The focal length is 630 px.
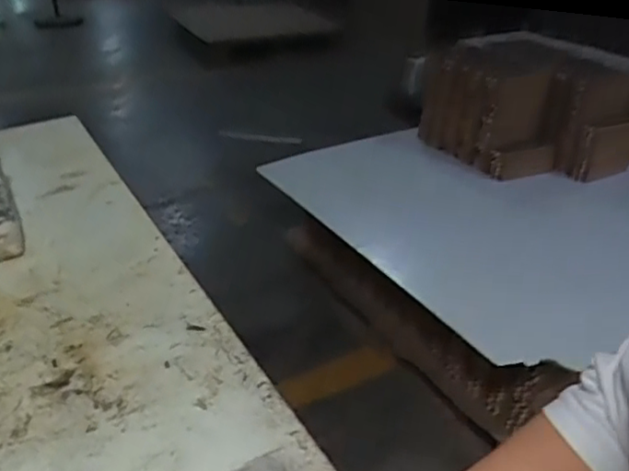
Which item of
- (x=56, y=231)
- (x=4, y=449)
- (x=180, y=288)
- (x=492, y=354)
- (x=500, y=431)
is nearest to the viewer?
(x=4, y=449)

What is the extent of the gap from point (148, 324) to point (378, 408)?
1105 mm

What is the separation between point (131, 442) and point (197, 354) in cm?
12.3

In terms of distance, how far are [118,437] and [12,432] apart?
3.83 inches

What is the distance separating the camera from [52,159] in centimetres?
103.3

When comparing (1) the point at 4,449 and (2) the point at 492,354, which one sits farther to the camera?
(2) the point at 492,354

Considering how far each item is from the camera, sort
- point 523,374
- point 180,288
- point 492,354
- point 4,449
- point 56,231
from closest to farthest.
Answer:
point 4,449
point 180,288
point 56,231
point 523,374
point 492,354

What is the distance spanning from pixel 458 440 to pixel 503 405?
0.658 feet

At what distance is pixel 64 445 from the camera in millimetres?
545

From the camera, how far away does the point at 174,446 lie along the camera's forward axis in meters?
0.545

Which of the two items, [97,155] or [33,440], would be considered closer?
[33,440]

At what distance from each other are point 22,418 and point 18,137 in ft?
1.953

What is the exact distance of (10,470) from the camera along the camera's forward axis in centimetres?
52.2

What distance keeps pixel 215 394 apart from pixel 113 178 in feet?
1.799

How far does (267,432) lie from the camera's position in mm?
567

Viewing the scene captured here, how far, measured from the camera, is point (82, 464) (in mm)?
527

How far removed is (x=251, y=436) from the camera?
1.837ft

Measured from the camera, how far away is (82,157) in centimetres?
104.0

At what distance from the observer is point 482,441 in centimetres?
162.0

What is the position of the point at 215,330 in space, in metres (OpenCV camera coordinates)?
(-0.110, 0.105, 0.687)

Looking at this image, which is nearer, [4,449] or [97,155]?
[4,449]

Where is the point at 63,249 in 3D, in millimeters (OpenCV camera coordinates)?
(-342, 19, 843)

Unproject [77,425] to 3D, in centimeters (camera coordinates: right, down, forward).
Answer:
(-21.5, 17.3, 56.5)
